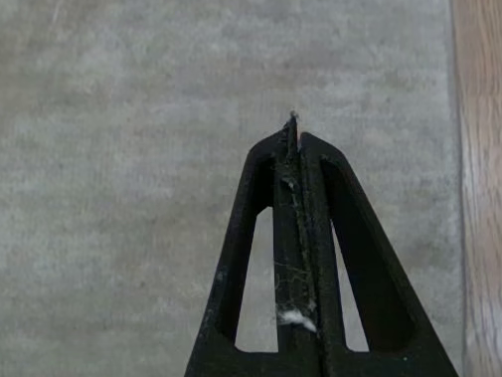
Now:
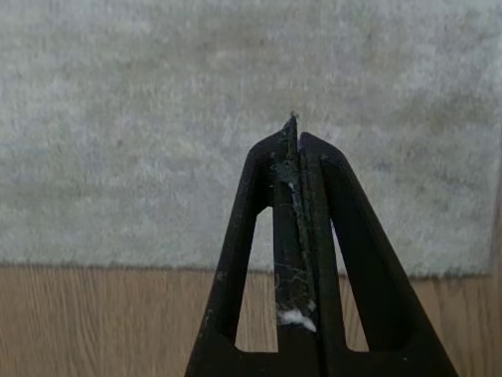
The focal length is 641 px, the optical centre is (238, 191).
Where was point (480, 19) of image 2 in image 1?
[432, 186]
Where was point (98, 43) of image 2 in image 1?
[130, 203]
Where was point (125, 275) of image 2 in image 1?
out of view
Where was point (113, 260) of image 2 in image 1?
out of view
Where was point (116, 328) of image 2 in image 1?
out of view
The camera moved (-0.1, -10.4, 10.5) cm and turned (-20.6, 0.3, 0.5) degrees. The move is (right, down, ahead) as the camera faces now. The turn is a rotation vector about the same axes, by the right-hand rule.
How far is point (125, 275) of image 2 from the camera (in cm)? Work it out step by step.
In image 1: out of view, so can't triangulate
Estimated depth ≈ 59.4 cm
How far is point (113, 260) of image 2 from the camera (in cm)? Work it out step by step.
In image 1: out of view, so can't triangulate
Estimated depth ≈ 58.7 cm
